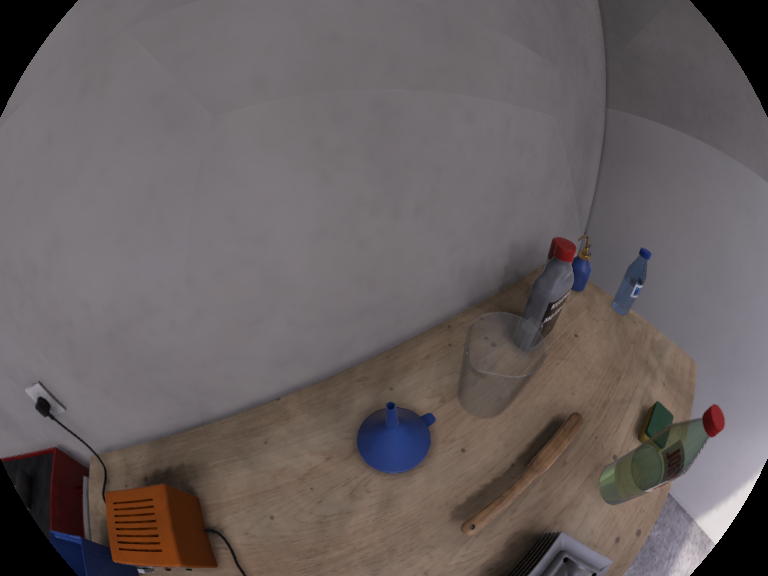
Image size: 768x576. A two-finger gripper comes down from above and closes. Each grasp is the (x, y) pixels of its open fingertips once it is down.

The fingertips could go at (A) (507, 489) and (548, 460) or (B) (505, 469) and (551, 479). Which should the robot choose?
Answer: B

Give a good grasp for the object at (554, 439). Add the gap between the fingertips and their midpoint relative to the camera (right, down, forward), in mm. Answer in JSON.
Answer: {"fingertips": [[517, 463], [537, 483]], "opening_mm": 49, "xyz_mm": [213, 276, 261]}

